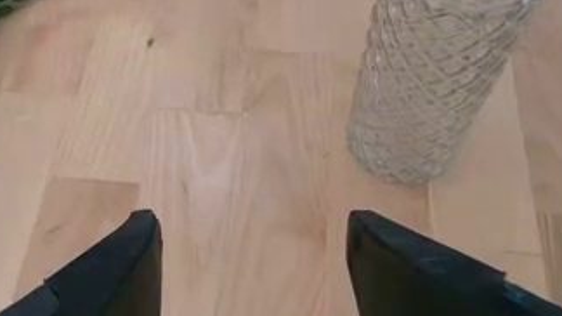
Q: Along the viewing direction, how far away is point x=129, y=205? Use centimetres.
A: 27.0 cm.
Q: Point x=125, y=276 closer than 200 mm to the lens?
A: Yes.
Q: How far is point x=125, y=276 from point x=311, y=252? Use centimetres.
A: 19.1 cm.
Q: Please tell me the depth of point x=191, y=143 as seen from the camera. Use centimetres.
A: 28.9 cm.
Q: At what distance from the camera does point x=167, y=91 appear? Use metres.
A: 0.305 m.
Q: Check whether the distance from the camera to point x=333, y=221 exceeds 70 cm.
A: No.
